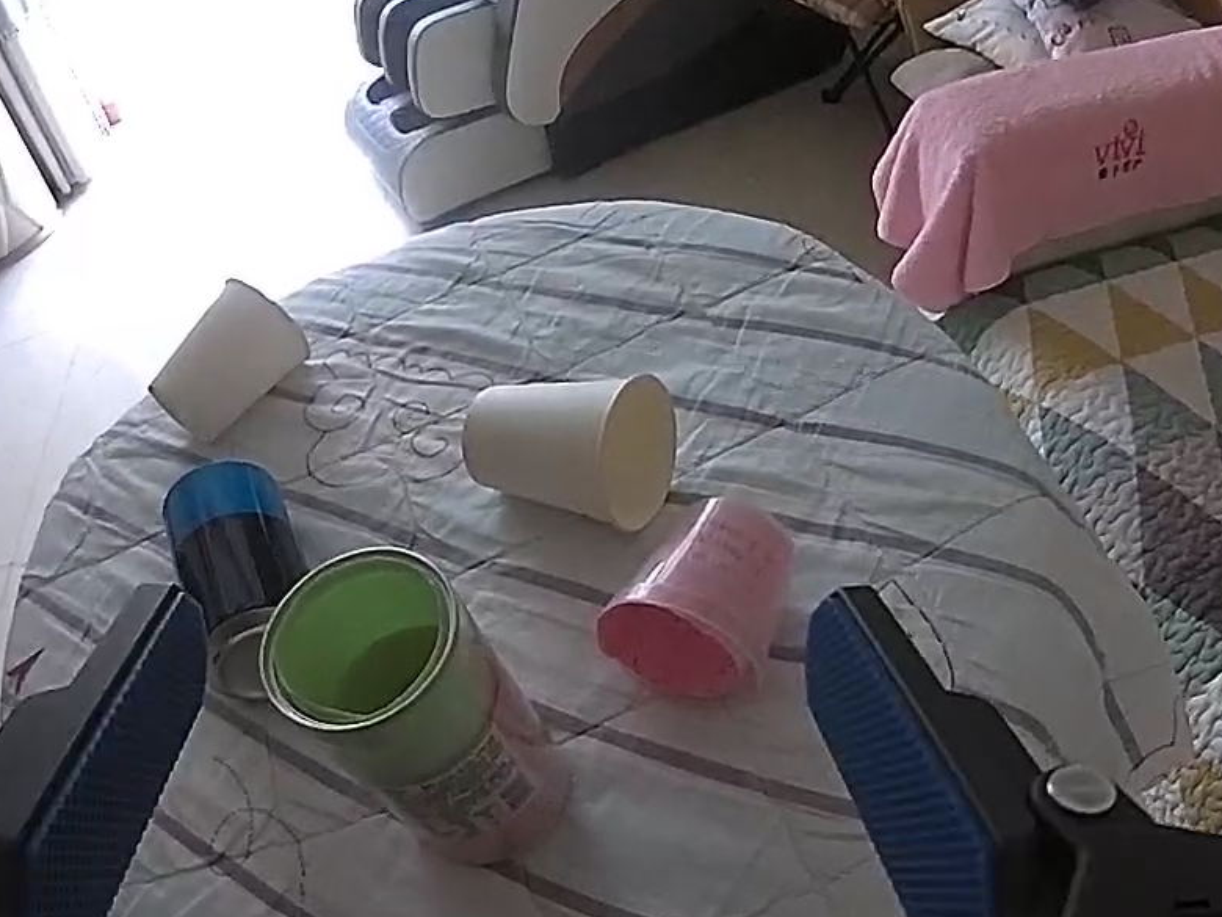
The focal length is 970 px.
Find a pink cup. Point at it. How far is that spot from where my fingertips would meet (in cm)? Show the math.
Where the fingertips would meet: at (509, 618), depth ~ 12.9 cm
Pink cup: at (696, 624), depth ~ 33.9 cm
Ahead = object depth - fingertip depth = 33.9 - 12.9 = 21.0 cm
Right of the fingertips ~ 7.0 cm
Down from the fingertips ~ 6.3 cm
Straight-line distance = sqrt(ahead**2 + right**2 + down**2) = sqrt(21.0**2 + 7.0**2 + 6.3**2) = 23.0 cm
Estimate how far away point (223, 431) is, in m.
0.578
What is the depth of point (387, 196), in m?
2.147
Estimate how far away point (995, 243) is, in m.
0.912
